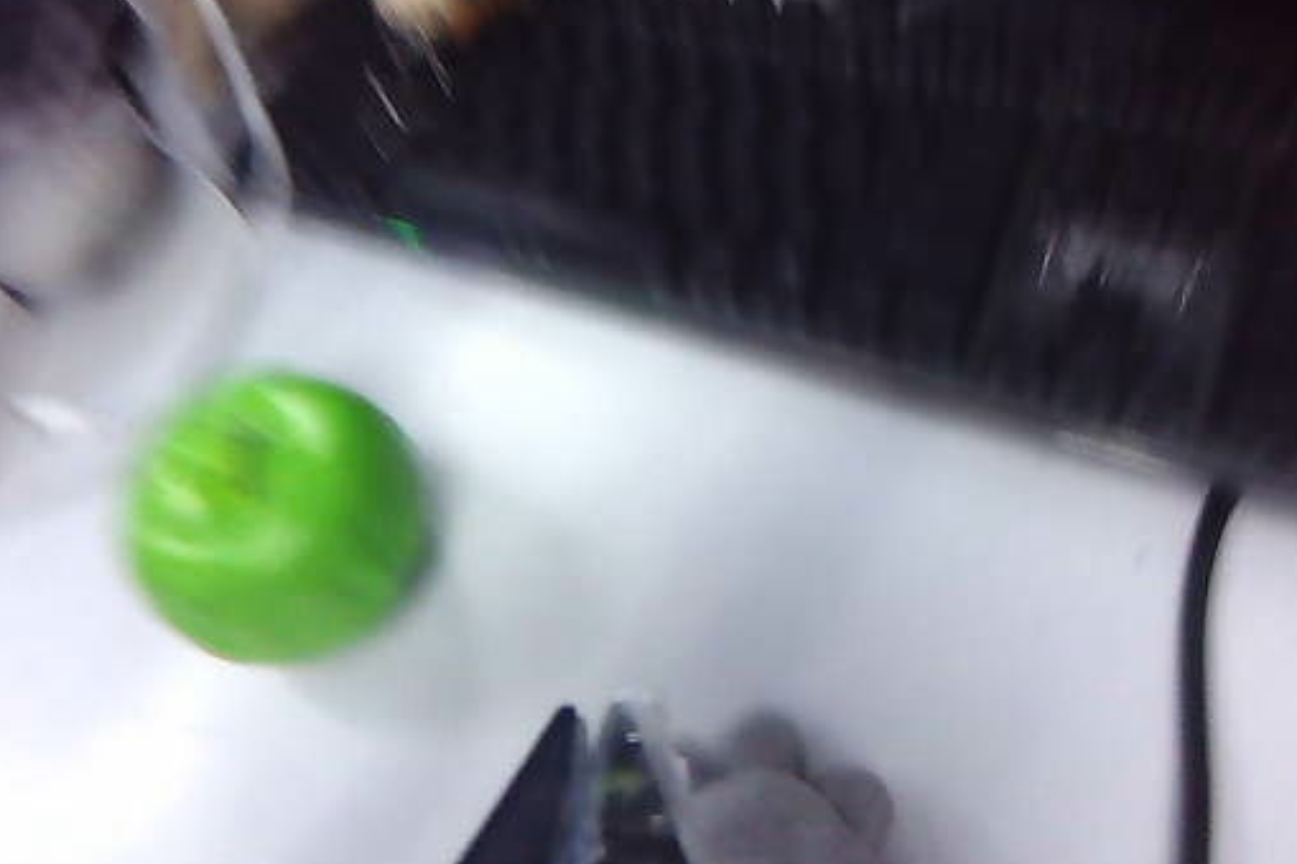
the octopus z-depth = 27.6cm
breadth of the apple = 8.1cm
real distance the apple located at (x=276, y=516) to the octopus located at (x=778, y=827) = 15.0cm
